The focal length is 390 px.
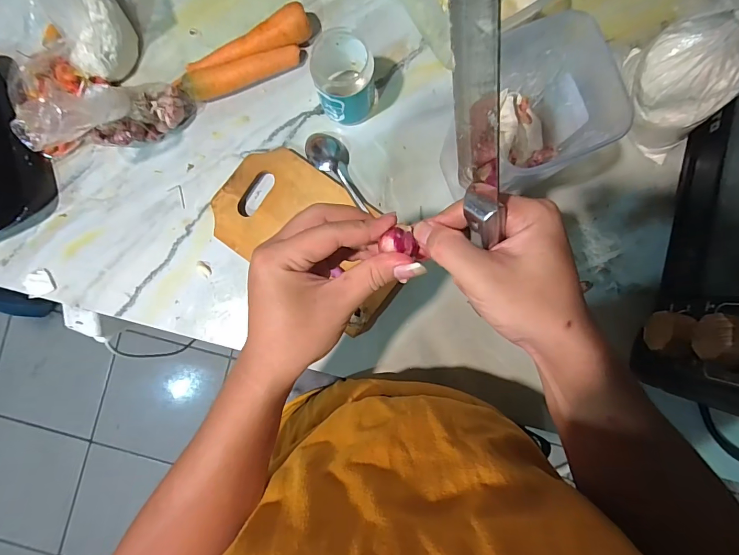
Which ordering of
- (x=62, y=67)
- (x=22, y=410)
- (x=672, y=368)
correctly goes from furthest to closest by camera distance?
(x=22, y=410) → (x=62, y=67) → (x=672, y=368)

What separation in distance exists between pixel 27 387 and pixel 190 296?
139.6 centimetres

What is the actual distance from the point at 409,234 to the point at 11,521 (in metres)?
1.957

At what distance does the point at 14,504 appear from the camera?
4.550ft

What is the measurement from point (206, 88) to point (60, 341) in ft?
4.532

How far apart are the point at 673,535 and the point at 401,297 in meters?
0.295

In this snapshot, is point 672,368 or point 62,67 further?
point 62,67

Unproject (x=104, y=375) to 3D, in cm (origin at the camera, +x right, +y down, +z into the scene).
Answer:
(-94.5, 34.9, 139.1)

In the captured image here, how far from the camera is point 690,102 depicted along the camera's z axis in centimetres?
36.8

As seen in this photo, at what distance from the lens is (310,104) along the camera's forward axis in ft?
1.549

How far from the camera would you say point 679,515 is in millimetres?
245

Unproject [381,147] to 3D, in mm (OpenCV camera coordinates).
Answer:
(14, -156, 470)

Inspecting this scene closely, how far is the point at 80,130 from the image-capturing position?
384mm

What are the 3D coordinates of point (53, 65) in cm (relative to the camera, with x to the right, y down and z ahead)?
(-35.8, -23.9, 44.0)

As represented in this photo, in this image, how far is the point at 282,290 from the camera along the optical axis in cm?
23.0

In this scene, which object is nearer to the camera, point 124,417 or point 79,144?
point 79,144

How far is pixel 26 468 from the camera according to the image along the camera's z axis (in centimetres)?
137.6

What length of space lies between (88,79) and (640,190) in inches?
25.73

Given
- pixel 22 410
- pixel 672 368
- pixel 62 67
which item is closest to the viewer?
pixel 672 368

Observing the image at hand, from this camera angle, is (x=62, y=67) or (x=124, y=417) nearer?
(x=62, y=67)

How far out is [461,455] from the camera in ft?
0.904

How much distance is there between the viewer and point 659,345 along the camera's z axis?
37.1 centimetres

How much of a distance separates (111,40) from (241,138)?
0.578 ft
